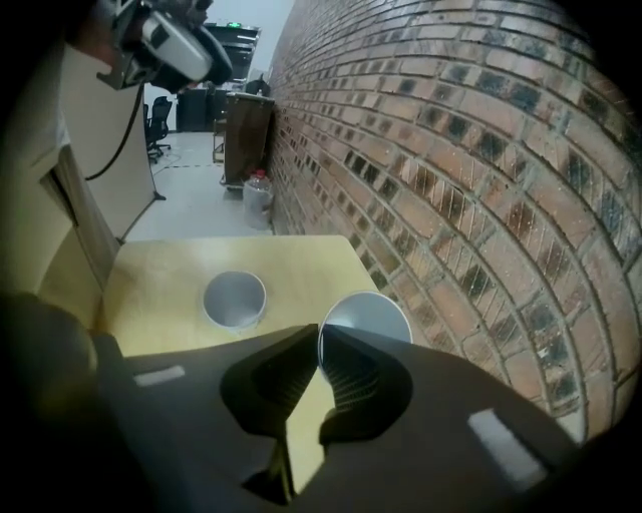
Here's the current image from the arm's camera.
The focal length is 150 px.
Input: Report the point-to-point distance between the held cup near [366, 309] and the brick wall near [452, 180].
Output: The vector from the held cup near [366, 309] to the brick wall near [452, 180] has a length of 267 millimetres.
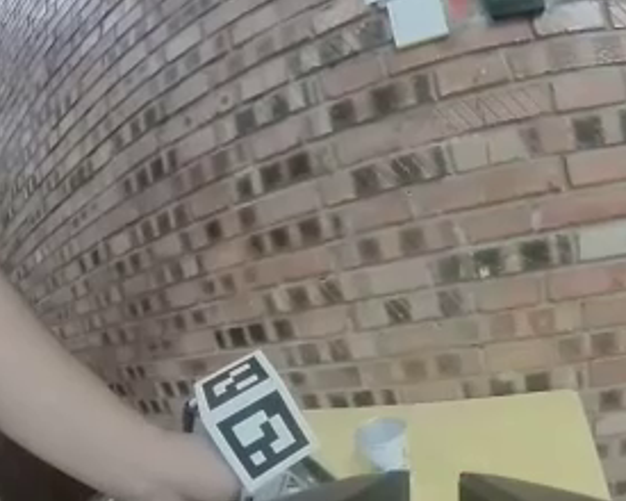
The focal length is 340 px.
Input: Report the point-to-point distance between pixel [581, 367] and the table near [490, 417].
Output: The vector from pixel [581, 367] to the table near [490, 417] has a length of 191 millimetres.
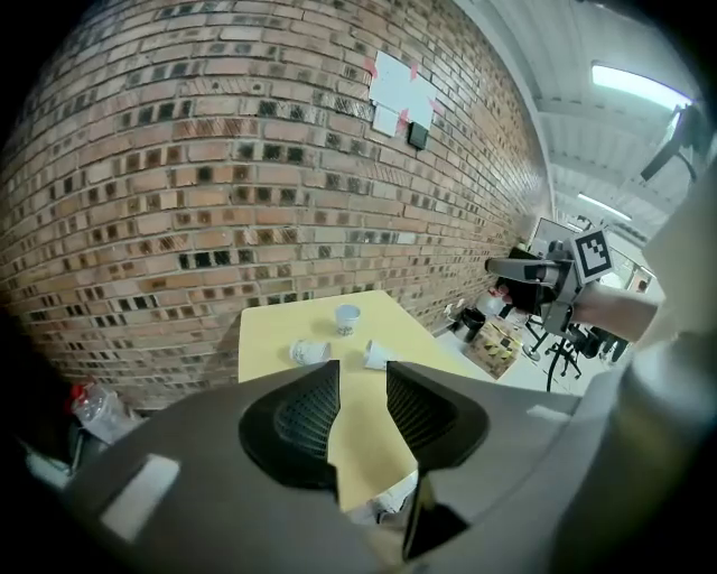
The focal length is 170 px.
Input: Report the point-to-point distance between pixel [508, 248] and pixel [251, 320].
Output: The vector from pixel [508, 248] to pixel [251, 320] has a length of 2540 millimetres.
